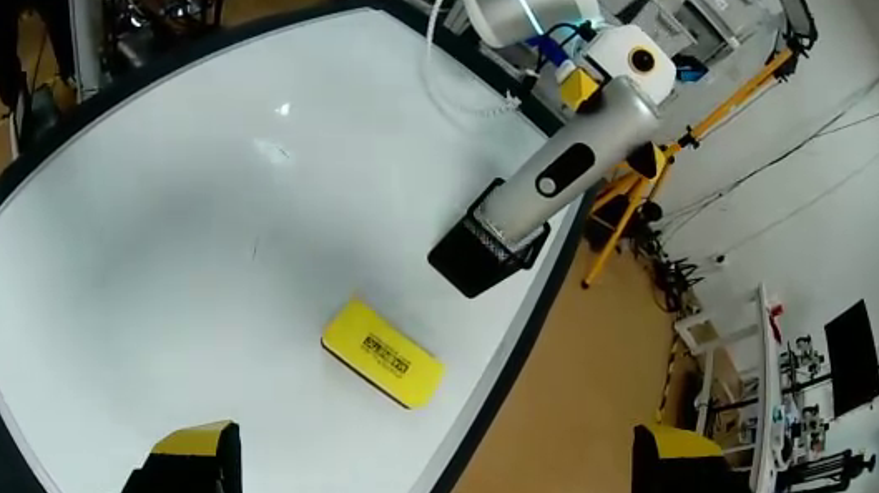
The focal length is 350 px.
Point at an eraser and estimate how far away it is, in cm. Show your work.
Location: (381, 356)
Edges: (333, 318), (434, 393)
Apparent size = sqrt((434 - 333)^2 + (393 - 318)^2) = 126 px
Real size: about 11.2 cm
Distance = focal length * real size / apparent size = 350 * 11.2 / 126 = 31.1 cm
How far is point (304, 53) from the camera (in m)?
0.434
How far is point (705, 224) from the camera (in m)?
1.960
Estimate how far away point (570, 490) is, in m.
1.225
